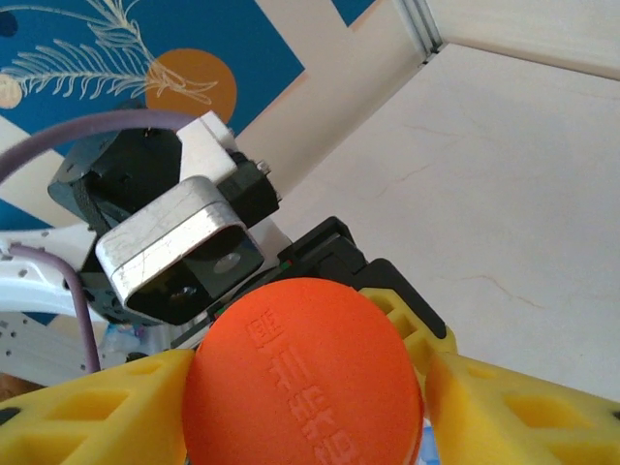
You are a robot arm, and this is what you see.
**Work out how far the spot at (52,305) is from the cap near (300,378).
(a) 264 mm (b) 663 mm (c) 418 mm (d) 166 mm**
a

**what is distance of the cap near (300,378) to the camera
(a) 43 mm (b) 139 mm (c) 77 mm**
c

**which is nearer, the spot at (184,128) or the spot at (374,381)
(a) the spot at (374,381) (b) the spot at (184,128)**
a

**If you stretched a string from the spot at (435,327) straight to the spot at (184,128), how long would it be?
(a) 118 mm (b) 540 mm (c) 55 mm (d) 253 mm**
a

**How much distance separates the camera from the spot at (161,208)?
(a) 240 mm (b) 114 mm (c) 55 mm**
b

**From this vantage point, how far off is the spot at (106,139)?
(a) 356 mm (b) 183 mm**
b

**dist the spot at (255,357) to the spot at (374,381)?
(a) 12 mm (b) 25 mm (c) 53 mm (d) 6 mm**
b

**Say the depth of the spot at (255,357).
(a) 38 mm (b) 172 mm (c) 81 mm (d) 18 mm**
c

